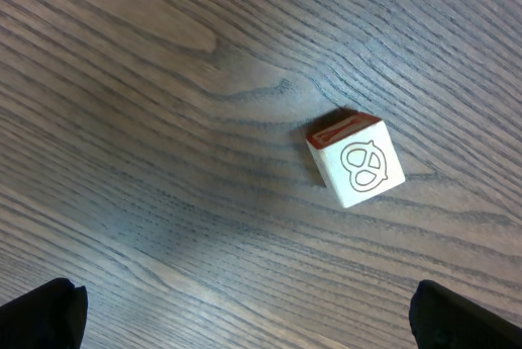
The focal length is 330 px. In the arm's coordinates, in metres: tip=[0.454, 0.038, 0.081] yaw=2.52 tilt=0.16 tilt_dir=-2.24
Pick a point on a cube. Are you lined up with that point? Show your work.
Cube: pixel (352, 150)
Spot straight below the gripper: (233, 198)
Offset right in the picture ≈ 0.050 m
Offset up in the picture ≈ 0.033 m
Picture right, in the arm's axes = (cos(yaw), sin(yaw)) = (cos(2.52), sin(2.52)) = (-0.813, 0.582)
Picture up, in the arm's axes = (-sin(yaw), cos(yaw)) = (-0.582, -0.813)
Move = offset right × picture right + offset up × picture up = 0.050 × (-0.813, 0.582) + 0.033 × (-0.582, -0.813) = (-0.060, 0.002) m
Goal = tip + move = (0.454, 0.038) + (-0.060, 0.002) = (0.394, 0.040) m
Length of the move = √((-0.060)² + 0.002²) = 0.060 m
Lined up (within 0.02 m)? 0.060 ≥ 0.02, so no
